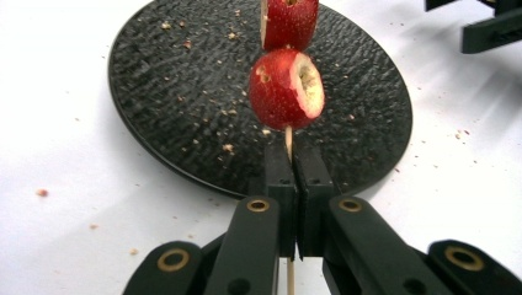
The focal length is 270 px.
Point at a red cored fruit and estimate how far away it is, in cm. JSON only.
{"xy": [285, 82], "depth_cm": 8.6}
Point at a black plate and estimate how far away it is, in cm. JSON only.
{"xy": [180, 85], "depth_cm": 17.4}
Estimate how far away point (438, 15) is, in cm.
33.5
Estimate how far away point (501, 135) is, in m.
0.230
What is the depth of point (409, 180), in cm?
18.5
